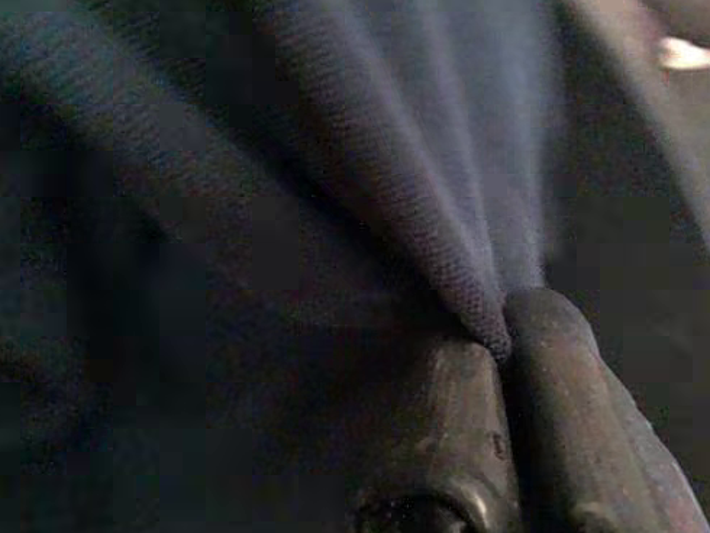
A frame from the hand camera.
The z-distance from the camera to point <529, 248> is 9.1 cm.
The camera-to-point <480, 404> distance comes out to 6.4 cm.
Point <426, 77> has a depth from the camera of 7.8 cm.
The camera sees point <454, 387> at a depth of 6.5 cm.
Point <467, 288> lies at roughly 7.3 cm from the camera.
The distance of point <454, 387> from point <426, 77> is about 4.1 cm.
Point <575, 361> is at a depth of 6.8 cm.
